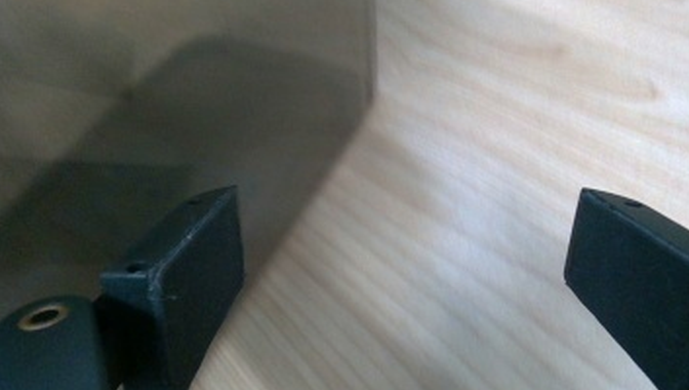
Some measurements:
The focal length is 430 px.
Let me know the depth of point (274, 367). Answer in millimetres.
~136 millimetres
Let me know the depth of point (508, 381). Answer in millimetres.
~122 millimetres
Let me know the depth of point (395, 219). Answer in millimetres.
~156 millimetres
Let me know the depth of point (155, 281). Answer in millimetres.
~62 millimetres
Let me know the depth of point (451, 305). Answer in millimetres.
~136 millimetres
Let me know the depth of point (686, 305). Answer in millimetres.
~63 millimetres
